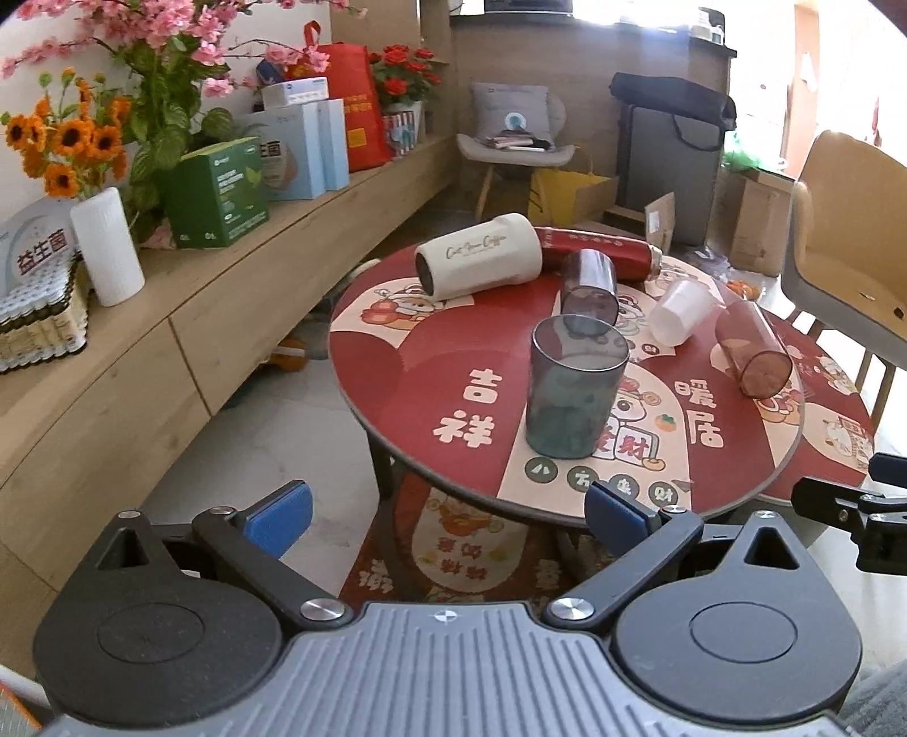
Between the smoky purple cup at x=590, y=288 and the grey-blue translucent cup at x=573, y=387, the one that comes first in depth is the grey-blue translucent cup.
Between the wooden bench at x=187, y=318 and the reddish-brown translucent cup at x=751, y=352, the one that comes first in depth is the reddish-brown translucent cup.
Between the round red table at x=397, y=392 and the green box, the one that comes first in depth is the round red table.
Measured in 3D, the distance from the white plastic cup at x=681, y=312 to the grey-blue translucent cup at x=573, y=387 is 21.9 cm.
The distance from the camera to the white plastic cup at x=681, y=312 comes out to 38.9 cm.
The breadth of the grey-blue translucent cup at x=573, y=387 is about 6.1 cm.
